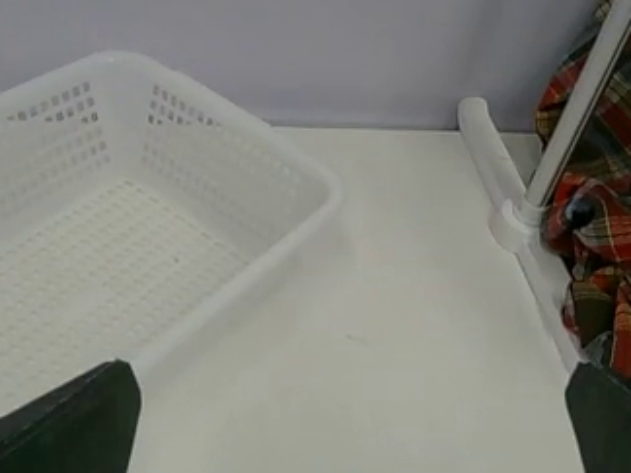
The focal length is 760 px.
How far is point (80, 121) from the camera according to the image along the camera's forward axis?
662 mm

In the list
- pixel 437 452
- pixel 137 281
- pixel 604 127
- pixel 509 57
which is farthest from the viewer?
pixel 509 57

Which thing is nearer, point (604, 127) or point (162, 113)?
point (162, 113)

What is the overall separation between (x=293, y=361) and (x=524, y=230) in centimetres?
25.6

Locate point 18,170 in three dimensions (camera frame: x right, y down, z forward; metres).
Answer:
(-0.238, -0.052, 0.630)

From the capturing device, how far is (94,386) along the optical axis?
127 mm

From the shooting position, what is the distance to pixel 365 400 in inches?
22.38

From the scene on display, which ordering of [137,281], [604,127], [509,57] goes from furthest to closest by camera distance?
[509,57], [604,127], [137,281]

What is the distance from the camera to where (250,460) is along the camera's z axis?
20.58 inches

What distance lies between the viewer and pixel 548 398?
1.930ft

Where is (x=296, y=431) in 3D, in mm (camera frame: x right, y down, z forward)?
(-13, 141, 543)

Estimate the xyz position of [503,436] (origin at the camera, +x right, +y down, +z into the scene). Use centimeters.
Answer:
(14.2, 15.2, 55.8)

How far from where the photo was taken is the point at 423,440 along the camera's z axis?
0.55 m

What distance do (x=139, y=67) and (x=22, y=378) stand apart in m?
0.28

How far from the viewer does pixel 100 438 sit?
0.13m

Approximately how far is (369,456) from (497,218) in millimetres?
281

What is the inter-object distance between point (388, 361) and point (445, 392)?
5.1cm

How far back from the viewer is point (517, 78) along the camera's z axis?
2.711 ft

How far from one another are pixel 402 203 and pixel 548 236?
146mm

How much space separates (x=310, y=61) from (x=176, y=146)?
189mm

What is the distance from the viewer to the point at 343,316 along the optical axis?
62.5cm

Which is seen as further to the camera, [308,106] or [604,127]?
[308,106]

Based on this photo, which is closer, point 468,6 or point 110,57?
point 110,57
